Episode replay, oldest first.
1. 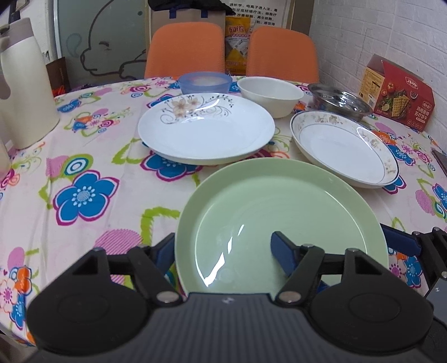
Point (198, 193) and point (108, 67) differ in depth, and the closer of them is point (198, 193).
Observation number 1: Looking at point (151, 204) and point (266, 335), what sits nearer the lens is point (266, 335).
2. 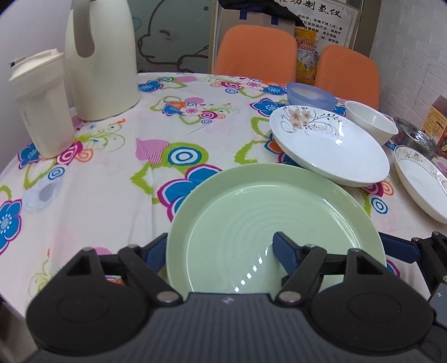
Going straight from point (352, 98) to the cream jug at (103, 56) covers 39.9 inches.
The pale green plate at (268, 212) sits 7.0 inches from the camera.
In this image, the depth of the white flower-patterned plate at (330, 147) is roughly 11.3 inches.
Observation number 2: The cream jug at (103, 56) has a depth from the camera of 8.8 inches.
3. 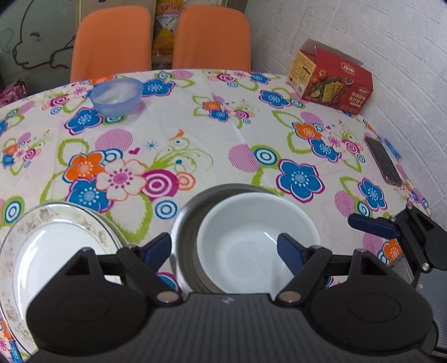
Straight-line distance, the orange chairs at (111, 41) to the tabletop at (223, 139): 29.6 inches.
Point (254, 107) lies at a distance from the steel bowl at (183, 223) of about 12.8 inches.
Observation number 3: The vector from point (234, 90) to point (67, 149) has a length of 14.8 inches.
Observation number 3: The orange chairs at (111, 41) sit 23.6 inches from the camera.
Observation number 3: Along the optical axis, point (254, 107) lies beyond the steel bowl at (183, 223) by 9.2 inches.
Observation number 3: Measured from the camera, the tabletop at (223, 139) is 13.4 inches away.
